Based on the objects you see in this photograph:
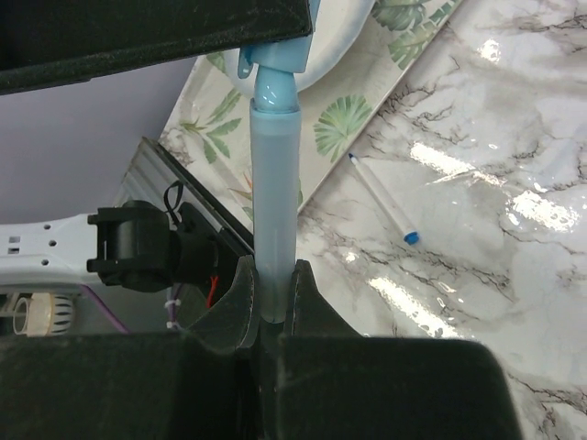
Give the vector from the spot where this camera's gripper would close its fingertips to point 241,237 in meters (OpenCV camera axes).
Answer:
(-0.061, 0.000, 0.295)

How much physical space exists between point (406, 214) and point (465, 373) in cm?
30.4

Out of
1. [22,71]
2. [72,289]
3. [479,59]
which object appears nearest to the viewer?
[22,71]

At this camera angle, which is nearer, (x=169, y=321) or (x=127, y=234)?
(x=127, y=234)

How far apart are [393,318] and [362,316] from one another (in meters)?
0.029

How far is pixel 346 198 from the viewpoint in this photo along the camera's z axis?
36.3 cm

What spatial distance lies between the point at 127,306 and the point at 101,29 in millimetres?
590

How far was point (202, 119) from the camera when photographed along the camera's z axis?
0.526 metres

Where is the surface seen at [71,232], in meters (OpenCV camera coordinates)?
(-0.214, 0.010, 0.339)

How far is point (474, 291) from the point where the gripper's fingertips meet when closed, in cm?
19.9

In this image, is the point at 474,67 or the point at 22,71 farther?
the point at 474,67

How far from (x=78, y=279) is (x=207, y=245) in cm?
14.5

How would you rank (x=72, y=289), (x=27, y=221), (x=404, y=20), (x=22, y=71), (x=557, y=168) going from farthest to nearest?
(x=72, y=289) > (x=27, y=221) > (x=404, y=20) > (x=557, y=168) > (x=22, y=71)

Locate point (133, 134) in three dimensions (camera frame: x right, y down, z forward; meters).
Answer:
(-0.280, -0.151, 0.616)

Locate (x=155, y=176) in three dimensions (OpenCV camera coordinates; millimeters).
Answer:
(-229, -74, 586)

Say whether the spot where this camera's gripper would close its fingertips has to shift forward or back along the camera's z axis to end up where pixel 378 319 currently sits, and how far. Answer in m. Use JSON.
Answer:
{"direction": "forward", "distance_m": 0.174}

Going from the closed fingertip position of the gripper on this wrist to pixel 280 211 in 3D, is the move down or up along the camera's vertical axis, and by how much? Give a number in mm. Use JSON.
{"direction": "up", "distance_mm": 23}

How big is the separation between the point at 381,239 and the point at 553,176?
141mm

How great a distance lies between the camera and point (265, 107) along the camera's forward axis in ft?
0.299

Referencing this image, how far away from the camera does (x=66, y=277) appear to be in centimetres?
33.4

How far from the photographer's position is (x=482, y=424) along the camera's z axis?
0.029 m

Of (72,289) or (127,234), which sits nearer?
(127,234)

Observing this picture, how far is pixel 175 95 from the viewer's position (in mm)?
619

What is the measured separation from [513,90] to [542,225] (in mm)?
112

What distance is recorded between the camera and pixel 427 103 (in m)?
0.327

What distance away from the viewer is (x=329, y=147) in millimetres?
378

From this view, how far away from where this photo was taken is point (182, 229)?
1.618 feet
